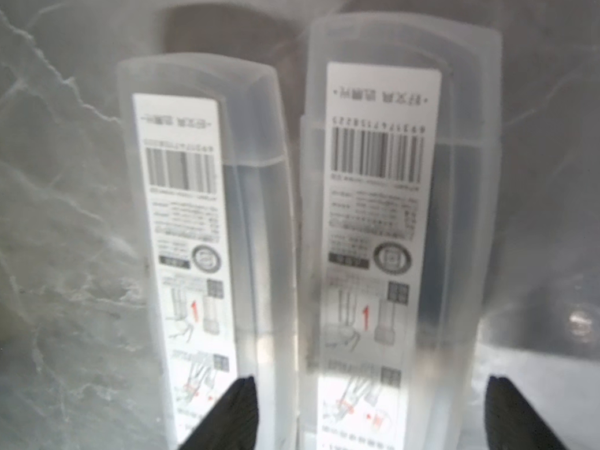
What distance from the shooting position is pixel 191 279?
0.368ft

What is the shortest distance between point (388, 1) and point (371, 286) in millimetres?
63

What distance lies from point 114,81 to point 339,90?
7.9cm

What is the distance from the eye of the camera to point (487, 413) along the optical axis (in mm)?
94

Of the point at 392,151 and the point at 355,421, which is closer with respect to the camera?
the point at 392,151

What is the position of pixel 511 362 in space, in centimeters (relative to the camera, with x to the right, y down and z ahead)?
(5.9, 3.5, 10.4)

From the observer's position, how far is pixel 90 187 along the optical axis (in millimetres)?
141

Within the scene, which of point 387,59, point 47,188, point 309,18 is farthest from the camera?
point 47,188

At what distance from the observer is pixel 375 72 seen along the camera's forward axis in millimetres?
75

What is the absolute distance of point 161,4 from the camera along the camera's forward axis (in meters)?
0.11

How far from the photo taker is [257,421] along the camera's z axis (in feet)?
0.37

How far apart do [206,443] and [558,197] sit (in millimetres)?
91

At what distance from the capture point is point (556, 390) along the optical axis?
0.10 m

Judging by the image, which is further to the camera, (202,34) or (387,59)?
(202,34)

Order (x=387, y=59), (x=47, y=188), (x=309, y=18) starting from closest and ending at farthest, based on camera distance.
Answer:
(x=387, y=59), (x=309, y=18), (x=47, y=188)

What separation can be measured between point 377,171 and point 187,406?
93mm

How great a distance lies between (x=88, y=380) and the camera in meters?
0.18

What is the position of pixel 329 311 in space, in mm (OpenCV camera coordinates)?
(8, 19, 99)

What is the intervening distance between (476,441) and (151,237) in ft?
0.36

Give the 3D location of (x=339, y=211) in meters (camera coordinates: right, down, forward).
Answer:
(0.010, -0.003, 0.088)

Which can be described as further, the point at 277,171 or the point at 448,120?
the point at 277,171

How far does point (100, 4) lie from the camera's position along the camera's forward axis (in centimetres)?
11.6

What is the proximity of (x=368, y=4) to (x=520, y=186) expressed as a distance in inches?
2.18
